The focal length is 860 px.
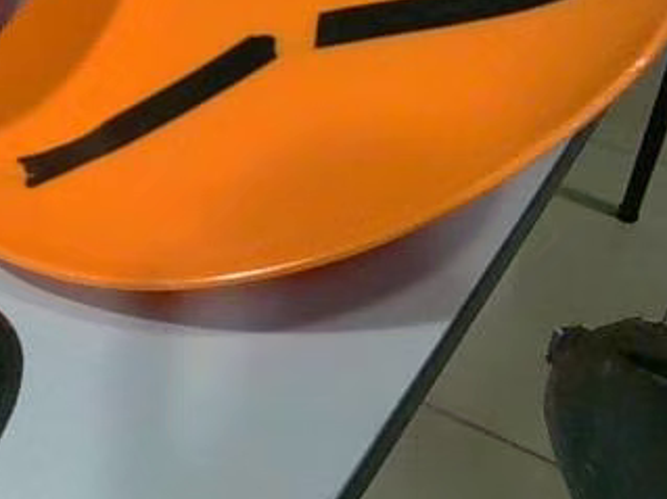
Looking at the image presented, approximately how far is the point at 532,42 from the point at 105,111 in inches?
5.16

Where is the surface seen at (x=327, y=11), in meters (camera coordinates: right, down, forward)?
(-0.003, -0.077, 0.284)

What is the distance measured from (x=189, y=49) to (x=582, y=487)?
226 millimetres

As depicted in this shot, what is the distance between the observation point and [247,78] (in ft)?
0.891

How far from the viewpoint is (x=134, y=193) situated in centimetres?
24.4

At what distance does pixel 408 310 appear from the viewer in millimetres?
214

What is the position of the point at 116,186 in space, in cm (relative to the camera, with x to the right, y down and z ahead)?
(-6.4, -1.8, 24.6)

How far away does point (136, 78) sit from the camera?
28.4cm

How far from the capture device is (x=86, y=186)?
24.8 centimetres

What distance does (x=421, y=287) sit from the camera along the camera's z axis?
219 millimetres

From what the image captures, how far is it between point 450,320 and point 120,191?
0.101 m

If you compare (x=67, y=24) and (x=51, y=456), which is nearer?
(x=51, y=456)

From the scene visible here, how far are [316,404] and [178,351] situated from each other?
0.037 m

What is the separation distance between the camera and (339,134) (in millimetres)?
248

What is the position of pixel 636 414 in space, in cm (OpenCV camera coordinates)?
(2.9, 1.6, 8.8)

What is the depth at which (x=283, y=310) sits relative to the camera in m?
0.216

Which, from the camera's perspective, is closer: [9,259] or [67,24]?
[9,259]

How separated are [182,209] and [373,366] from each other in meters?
0.072

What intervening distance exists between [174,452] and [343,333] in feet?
0.164

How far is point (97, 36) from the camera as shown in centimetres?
29.7
